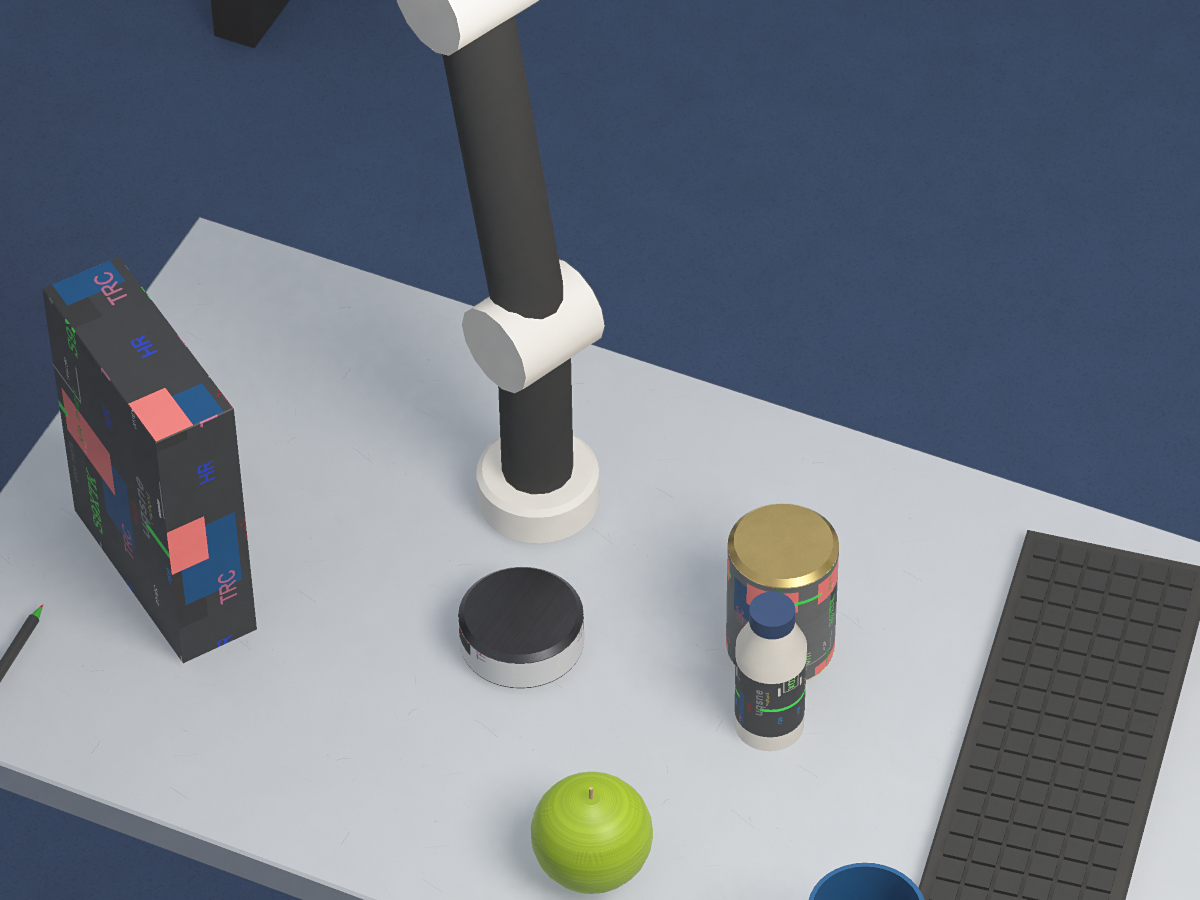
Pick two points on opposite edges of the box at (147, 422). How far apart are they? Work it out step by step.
True size: about 27.5 cm
Endpoints: (125, 265), (183, 662)
Apparent size = sqrt((183 - 125)^2 + (662 - 265)^2) = 401 px
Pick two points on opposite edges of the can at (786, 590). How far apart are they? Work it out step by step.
True size: about 7.2 cm
Endpoints: (727, 588), (836, 593)
Apparent size = sqrt((836 - 727)^2 + (593 - 588)^2) = 109 px
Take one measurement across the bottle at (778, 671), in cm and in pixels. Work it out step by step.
True size: about 4.6 cm
Endpoints: (735, 670), (805, 672)
Apparent size = sqrt((805 - 735)^2 + (672 - 670)^2) = 70 px
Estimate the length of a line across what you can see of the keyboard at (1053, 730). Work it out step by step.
True size: about 13.0 cm
Endpoints: (973, 709), (1162, 759)
Apparent size = sqrt((1162 - 973)^2 + (759 - 709)^2) = 196 px
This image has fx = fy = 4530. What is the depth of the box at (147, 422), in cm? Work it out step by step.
Depth = focal length * true size / apparent size = 4530 * 27.5 / 401 = 310.7 cm
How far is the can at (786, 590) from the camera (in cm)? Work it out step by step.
Depth = focal length * true size / apparent size = 4530 * 7.2 / 109 = 299.2 cm
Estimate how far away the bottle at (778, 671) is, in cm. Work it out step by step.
Depth = focal length * true size / apparent size = 4530 * 4.6 / 70 = 297.7 cm
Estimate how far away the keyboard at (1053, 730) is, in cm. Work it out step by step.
Depth = focal length * true size / apparent size = 4530 * 13.0 / 196 = 300.5 cm
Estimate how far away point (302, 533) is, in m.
3.157
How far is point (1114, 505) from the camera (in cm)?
401.7
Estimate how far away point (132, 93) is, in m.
4.385
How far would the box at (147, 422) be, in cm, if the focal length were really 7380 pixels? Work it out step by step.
Depth = focal length * true size / apparent size = 7380 * 27.5 / 401 = 506.1 cm
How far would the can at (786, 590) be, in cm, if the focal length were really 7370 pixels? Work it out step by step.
Depth = focal length * true size / apparent size = 7370 * 7.2 / 109 = 486.8 cm
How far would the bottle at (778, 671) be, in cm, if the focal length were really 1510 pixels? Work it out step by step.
Depth = focal length * true size / apparent size = 1510 * 4.6 / 70 = 99.2 cm
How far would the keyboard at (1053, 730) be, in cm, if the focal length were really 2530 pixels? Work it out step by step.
Depth = focal length * true size / apparent size = 2530 * 13.0 / 196 = 167.8 cm
